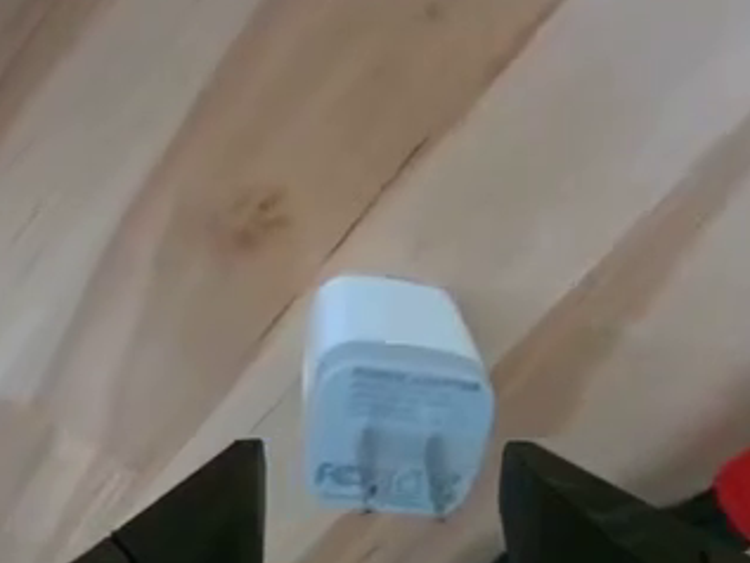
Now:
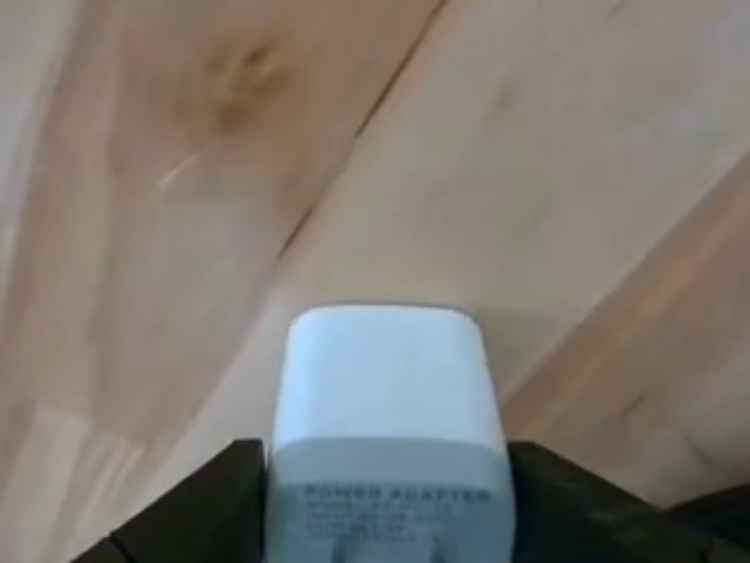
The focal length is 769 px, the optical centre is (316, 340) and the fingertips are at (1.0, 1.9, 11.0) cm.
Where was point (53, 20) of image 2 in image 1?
[136, 168]
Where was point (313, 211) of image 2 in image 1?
[299, 296]
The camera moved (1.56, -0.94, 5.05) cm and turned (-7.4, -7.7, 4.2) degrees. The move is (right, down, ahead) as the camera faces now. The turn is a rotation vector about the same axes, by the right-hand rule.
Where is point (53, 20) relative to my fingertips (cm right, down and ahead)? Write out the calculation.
Same point in image 1: (136, 168)
Lens distortion: small
Without the rotation = (136, 168) rotated by (7.4, 7.7, -4.2) degrees = (222, 76)
Shift in x = 222 - 53 = 169 px
Pixels from centre = 222 - 316 = -94 px
Depth = (focal length * move right - pixels from centre * move ahead) / shift = (769 * 1.56 - (-94) * 5.05) / 169 = (1199.64 - (-474.7)) / 169 = 1674.34 / 169 = 9.9 cm
Right of the camera = (x - centre x) * depth / focal length = (53 - 316) * 9.9 / 769 = -3.4 cm
Down from the camera = (y - centre y) * depth / focal length = (20 - 340) * 9.9 / 769 = -4.1 cm
Offset = (right, down, depth) - fingertips = (-3.4, -4.1, 9.9) - (1.0, 1.9, 11.0) = (-4.4, -6.0, -1.1) cm
Is that point where the fingertips would close? no
